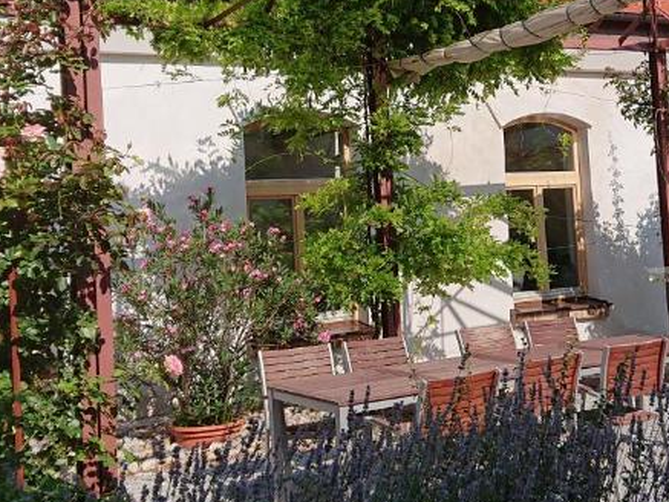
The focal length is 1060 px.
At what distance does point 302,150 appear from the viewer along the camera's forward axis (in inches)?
321

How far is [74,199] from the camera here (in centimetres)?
358

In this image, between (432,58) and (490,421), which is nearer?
(490,421)

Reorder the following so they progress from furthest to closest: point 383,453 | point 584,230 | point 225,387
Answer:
point 584,230 > point 225,387 > point 383,453

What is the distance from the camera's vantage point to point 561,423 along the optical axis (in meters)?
3.13

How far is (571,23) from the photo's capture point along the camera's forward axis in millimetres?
6757

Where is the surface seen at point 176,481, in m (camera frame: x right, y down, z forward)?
(-0.39, 0.58, 2.79)

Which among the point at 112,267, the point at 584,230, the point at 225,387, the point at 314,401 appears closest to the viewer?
the point at 112,267

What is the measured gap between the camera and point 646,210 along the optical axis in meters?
10.6

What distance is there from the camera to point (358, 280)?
25.6ft

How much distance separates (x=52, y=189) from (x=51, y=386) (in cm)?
64

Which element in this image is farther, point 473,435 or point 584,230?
point 584,230

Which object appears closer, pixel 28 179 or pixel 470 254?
pixel 28 179

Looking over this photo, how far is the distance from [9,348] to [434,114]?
201 inches

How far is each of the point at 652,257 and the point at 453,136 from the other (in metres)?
2.66

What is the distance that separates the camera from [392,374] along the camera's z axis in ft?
20.8

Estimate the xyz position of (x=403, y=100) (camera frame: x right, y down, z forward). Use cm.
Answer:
(55, -119, 834)

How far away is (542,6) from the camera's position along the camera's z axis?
319 inches

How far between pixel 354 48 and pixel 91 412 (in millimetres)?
4571

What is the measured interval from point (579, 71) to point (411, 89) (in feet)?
8.50

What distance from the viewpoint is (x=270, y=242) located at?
8062 mm

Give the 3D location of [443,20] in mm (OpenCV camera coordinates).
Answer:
(805, -1710, 7773)

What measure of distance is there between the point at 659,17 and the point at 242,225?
15.2 ft
